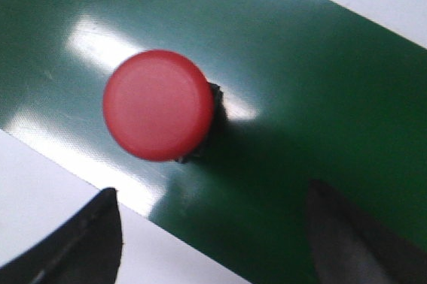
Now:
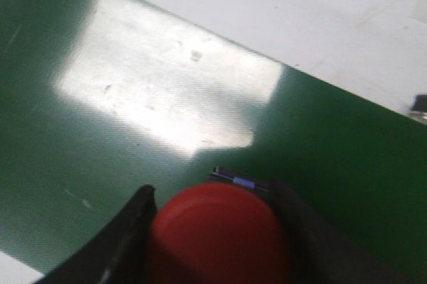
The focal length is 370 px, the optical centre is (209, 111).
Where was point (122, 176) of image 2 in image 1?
hidden
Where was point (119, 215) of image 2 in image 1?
on the gripper
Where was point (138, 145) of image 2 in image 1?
hidden
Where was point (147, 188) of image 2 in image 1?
on the gripper
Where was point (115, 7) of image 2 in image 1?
out of view
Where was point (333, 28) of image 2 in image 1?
out of view
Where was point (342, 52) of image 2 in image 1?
out of view
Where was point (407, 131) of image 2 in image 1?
out of view
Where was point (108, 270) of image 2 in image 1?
on the gripper
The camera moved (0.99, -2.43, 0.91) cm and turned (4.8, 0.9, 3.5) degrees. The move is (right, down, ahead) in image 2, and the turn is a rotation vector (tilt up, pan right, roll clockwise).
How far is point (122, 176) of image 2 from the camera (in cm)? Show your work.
Same point in image 1: hidden, so can't triangulate
Depth by eye ≈ 19.1 cm
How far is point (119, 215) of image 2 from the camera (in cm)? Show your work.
Same point in image 1: it moves with the camera, so can't triangulate
Depth by eye ≈ 9.3 cm
